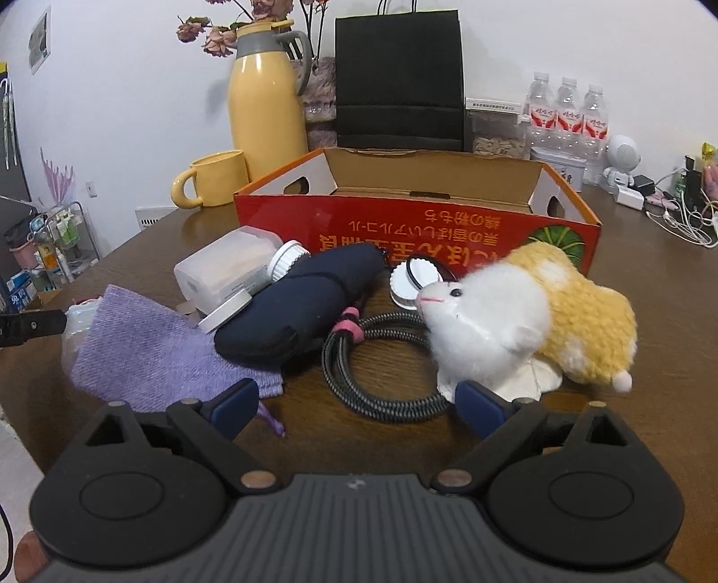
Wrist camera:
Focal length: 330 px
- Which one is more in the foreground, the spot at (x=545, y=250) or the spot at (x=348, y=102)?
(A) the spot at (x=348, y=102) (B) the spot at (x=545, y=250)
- B
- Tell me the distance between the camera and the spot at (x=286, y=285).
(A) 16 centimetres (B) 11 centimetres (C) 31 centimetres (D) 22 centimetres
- D
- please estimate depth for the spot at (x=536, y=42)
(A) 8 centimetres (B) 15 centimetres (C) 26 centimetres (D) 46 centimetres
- D
